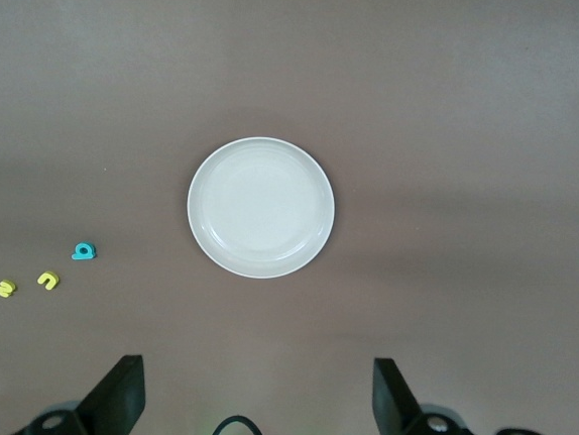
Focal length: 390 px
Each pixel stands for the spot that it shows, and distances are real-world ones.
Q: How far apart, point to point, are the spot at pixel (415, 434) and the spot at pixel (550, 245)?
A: My estimate is 58 cm.
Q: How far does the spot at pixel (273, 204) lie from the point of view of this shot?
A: The spot at pixel (273, 204) sits about 55 cm away.
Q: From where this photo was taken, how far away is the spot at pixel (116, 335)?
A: It's about 61 cm away.
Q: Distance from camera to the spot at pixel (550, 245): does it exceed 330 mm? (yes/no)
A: Yes.
